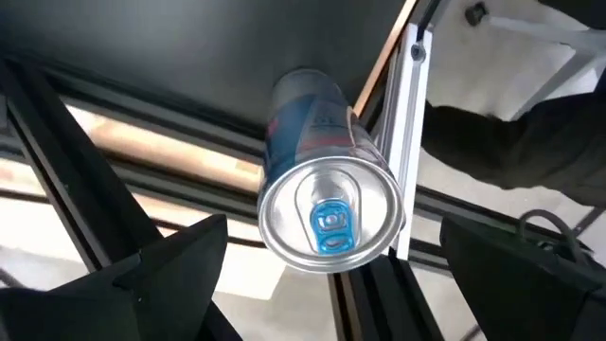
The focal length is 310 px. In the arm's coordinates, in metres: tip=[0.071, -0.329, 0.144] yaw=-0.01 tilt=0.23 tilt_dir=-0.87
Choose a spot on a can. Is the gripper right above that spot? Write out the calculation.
Can: pixel (331, 209)
Where the gripper would land: (333, 223)
Offset right in the image: about 0.000 m
Offset up in the image: about 0.006 m
Image right, in the arm's axes = (cos(yaw), sin(yaw)) = (cos(-0.01), sin(-0.01)) = (1.000, -0.010)
Image up, in the arm's axes = (-sin(yaw), cos(yaw)) = (0.010, 1.000)
Move = offset right * image right + offset up * image up = 0.000 * (1.000, -0.010) + 0.006 * (0.010, 1.000) = (0.000, 0.006) m
Target = tip + move = (0.071, -0.329) + (0.000, 0.006) = (0.071, -0.323) m
Distance to move = sqrt(0.000^2 + 0.006^2) = 0.006 m
Lined up (within 0.02 m)? 0.006 < 0.02, so yes
